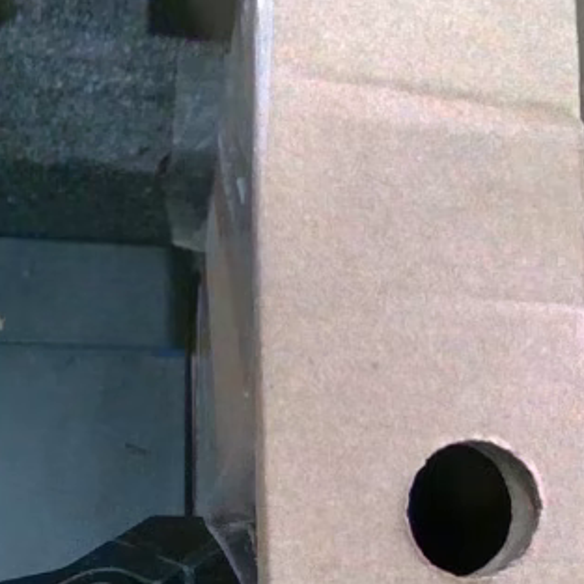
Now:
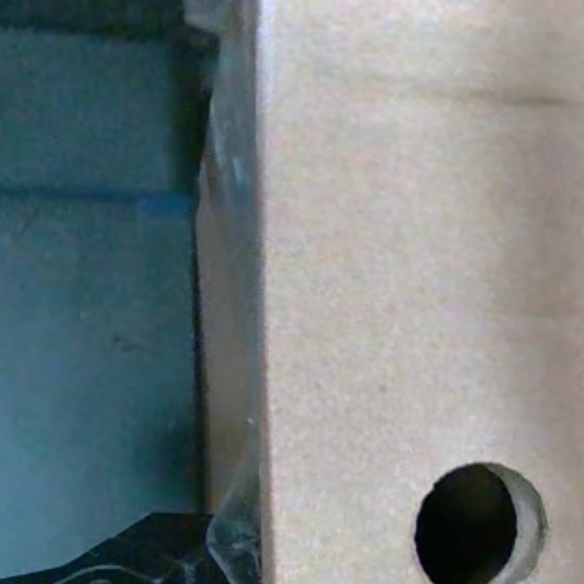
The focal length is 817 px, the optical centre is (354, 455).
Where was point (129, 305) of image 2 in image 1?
[136, 422]
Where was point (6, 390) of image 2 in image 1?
[48, 483]
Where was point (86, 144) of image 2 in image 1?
[109, 313]
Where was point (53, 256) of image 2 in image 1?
[84, 389]
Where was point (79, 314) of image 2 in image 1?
[101, 429]
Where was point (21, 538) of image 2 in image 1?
out of view
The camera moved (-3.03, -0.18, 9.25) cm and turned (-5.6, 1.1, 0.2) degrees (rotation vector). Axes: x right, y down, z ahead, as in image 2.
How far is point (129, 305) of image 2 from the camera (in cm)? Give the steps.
Same point in image 1: (136, 422)
Lens distortion: small
Corrected for the turn = (136, 422) rotated by (5.6, -1.1, -0.2) degrees = (117, 342)
Shift in y = 342 - 305 = 37 px
Pixels from centre = 342 - 455 = -113 px
Depth = (focal length · move down - pixels from centre · move ahead) / shift = (817 · (-0.18) - (-113) · 9.25) / 37 = (-147.06 - (-1045.25)) / 37 = 898.19 / 37 = 24.3 cm
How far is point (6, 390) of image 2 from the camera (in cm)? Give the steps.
Same point in image 1: (48, 483)
Lens distortion: small
Corrected for the turn = (48, 483) rotated by (5.6, -1.1, -0.2) degrees = (29, 404)
Shift in x = 29 - 6 = 23 px
Pixels from centre = 29 - 354 = -325 px
Depth = (focal length · move right - pixels from centre · move ahead) / shift = (817 · (-3.03) - (-325) · 9.25) / 23 = (-2475.51 - (-3006.25)) / 23 = 530.74 / 23 = 23.1 cm
